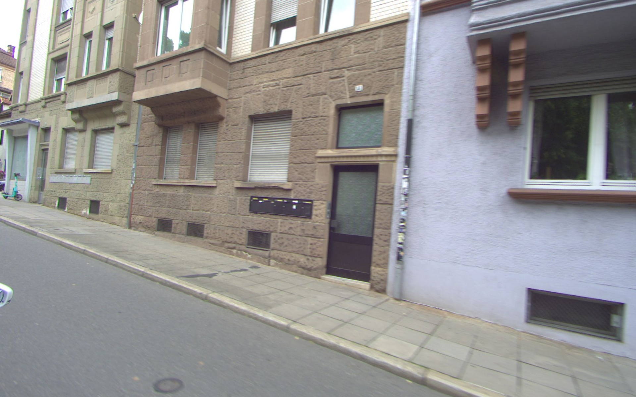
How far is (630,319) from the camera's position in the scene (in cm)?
438

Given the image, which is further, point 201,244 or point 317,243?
point 201,244

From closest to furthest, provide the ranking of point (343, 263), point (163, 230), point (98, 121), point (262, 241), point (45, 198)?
point (343, 263), point (262, 241), point (163, 230), point (98, 121), point (45, 198)

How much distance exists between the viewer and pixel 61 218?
1142 cm

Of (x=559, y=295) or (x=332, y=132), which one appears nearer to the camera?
(x=559, y=295)

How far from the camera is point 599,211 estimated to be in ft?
15.2

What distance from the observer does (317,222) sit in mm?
6981

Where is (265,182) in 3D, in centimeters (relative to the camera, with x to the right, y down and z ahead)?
(-128, -57, 773)

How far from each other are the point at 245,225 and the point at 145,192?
4.44m

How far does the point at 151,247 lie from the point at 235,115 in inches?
150

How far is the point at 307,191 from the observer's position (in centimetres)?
715

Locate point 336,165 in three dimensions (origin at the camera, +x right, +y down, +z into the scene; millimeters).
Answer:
(373, -874, 7039)

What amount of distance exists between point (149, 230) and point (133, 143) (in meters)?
2.99

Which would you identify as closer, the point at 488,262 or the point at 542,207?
the point at 542,207

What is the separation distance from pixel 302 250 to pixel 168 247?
11.7 ft

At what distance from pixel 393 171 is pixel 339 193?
1.32m

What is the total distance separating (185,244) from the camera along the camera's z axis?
8814mm

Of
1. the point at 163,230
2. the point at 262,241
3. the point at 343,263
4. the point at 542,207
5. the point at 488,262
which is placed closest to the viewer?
the point at 542,207

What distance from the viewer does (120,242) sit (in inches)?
324

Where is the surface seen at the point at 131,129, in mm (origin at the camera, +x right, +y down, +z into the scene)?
(-6348, -2536, 11059)

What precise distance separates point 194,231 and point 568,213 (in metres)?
8.61

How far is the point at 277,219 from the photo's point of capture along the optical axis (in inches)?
297

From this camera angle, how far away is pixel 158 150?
1014 cm
